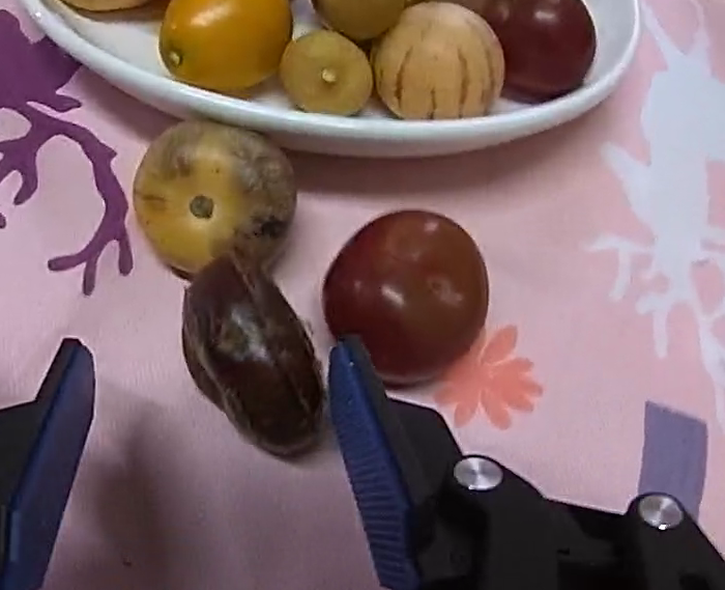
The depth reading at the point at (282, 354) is 122 mm.
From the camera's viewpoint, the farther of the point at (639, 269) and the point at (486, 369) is the point at (639, 269).
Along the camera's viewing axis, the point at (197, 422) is 144 mm out.
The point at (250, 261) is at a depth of 135 mm.
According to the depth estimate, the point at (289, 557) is 133 mm from the camera.
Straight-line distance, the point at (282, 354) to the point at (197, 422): 37 mm.
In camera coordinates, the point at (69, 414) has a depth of 99 mm.
